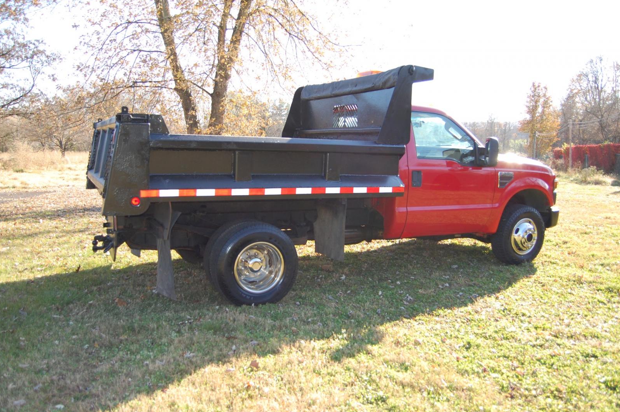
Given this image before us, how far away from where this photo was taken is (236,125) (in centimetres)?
1283

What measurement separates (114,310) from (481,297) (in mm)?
3848

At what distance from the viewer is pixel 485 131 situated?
6292 centimetres

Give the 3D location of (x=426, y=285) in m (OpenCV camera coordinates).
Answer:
(1.38, 0.94, 5.91)

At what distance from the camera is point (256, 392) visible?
3330 mm

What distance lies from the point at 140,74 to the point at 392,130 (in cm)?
858

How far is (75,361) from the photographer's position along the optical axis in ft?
12.4

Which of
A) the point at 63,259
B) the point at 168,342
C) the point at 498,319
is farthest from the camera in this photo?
the point at 63,259

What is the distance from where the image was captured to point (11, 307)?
15.9 feet

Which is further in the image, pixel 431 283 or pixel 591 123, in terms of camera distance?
pixel 591 123

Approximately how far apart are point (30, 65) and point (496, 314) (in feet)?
80.6

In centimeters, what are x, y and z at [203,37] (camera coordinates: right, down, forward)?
(-251, -400, 1176)

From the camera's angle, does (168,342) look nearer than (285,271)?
Yes

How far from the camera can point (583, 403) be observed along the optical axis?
3264mm

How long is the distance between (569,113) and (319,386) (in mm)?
56582

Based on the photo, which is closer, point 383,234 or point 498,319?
point 498,319

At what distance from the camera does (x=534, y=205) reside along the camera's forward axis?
23.7 feet

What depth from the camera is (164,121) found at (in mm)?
4432

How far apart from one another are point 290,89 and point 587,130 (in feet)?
143

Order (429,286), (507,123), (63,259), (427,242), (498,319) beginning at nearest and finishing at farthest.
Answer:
1. (498,319)
2. (429,286)
3. (63,259)
4. (427,242)
5. (507,123)

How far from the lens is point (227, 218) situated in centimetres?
531

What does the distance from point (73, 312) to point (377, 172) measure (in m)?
3.38

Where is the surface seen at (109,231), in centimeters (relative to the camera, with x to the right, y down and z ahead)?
(-193, 24, 479)
